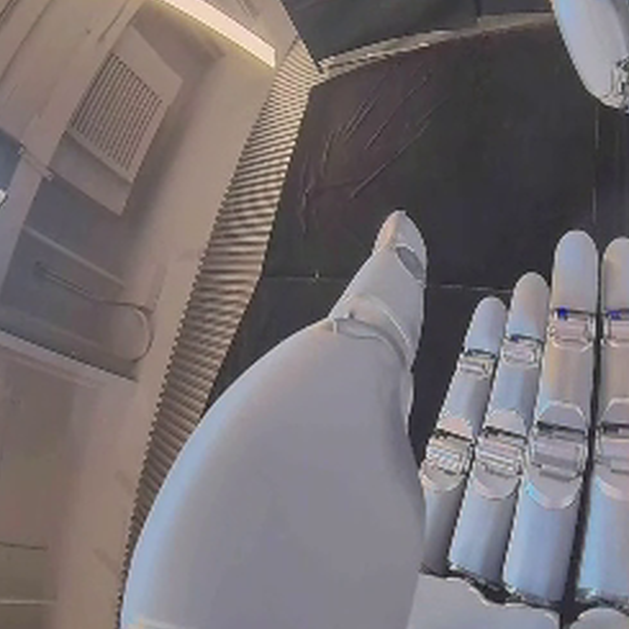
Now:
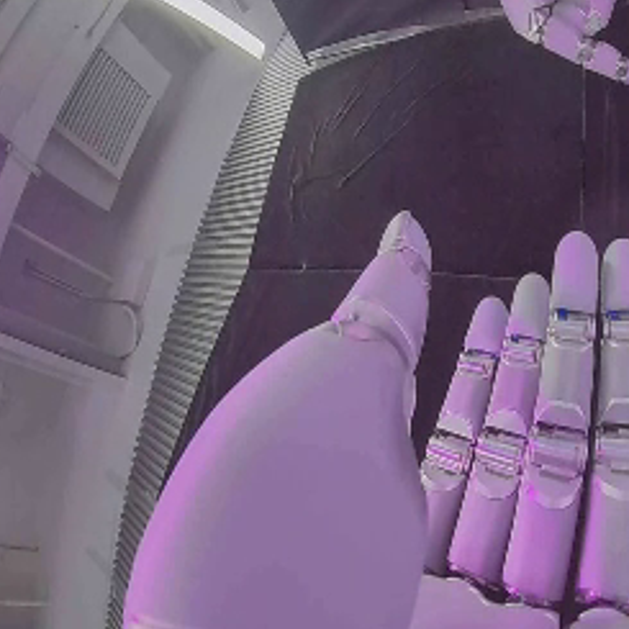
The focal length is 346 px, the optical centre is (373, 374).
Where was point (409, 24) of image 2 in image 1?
[422, 34]
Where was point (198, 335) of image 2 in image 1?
[209, 340]
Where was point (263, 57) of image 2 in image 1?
[274, 64]
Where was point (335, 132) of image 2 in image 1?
[347, 141]
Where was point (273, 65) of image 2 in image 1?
[284, 73]
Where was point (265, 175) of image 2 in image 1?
[277, 183]
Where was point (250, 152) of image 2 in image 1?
[261, 160]
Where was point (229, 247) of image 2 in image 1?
[241, 254]
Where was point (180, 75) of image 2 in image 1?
[192, 81]
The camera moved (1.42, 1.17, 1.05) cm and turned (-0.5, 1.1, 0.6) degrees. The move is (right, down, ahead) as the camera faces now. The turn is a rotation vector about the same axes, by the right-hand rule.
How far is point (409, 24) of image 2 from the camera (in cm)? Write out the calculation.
Same point in image 1: (422, 34)
Lens distortion: too large to triangulate
Depth ≈ 102.6 cm
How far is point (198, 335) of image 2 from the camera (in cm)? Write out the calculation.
Same point in image 1: (209, 340)
Lens distortion: too large to triangulate
Depth ≈ 117.9 cm
